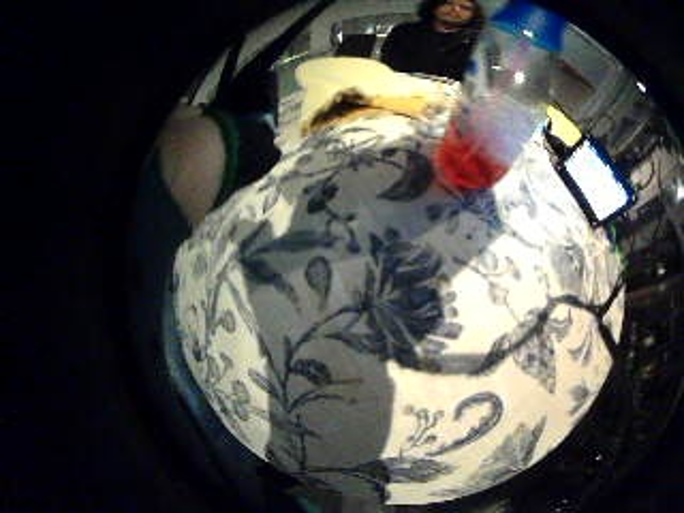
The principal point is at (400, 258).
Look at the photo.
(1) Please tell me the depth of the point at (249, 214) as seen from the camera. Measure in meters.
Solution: About 0.12 m
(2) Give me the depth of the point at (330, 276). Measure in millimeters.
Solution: About 111 mm
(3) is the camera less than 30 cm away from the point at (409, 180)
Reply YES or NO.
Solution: YES
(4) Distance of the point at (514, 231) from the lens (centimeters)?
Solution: About 14 cm
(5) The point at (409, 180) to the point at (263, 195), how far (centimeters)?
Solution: About 15 cm
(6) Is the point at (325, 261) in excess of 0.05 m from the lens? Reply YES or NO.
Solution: YES
